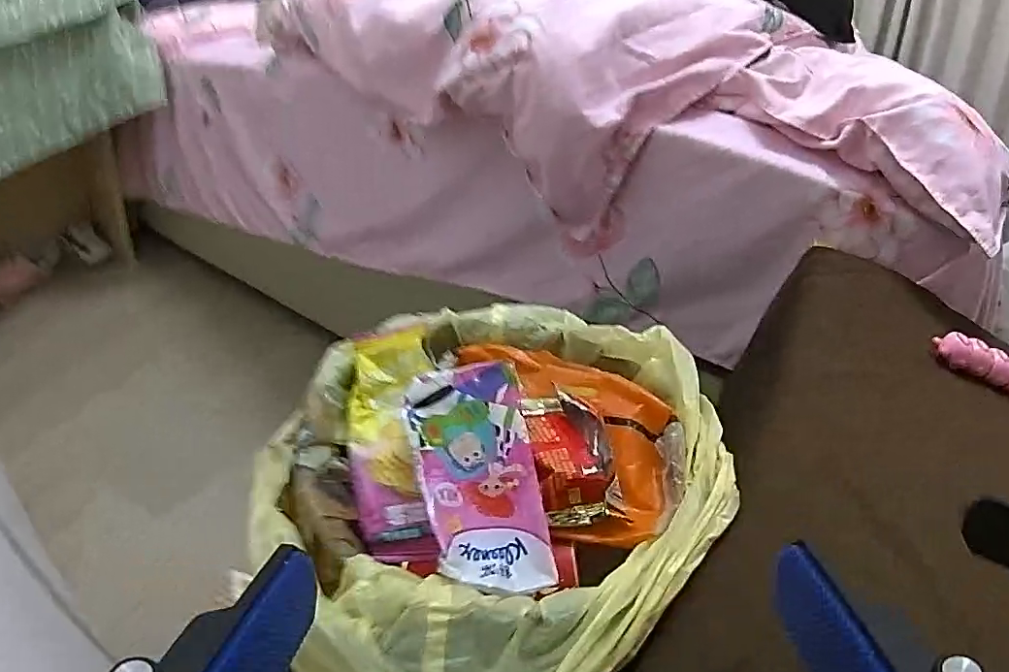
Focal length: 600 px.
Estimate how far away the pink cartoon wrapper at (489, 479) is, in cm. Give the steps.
Physical size ≈ 5.3 cm
Edge pixels: (423, 494), (535, 469)
Size in pixels = sqrt((535 - 423)^2 + (494 - 469)^2) = 115 px
Depth = focal length * physical size / size in pixels = 600 * 5.3 / 115 = 27.7 cm
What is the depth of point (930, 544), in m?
0.27
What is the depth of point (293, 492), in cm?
27.9
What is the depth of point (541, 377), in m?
0.35
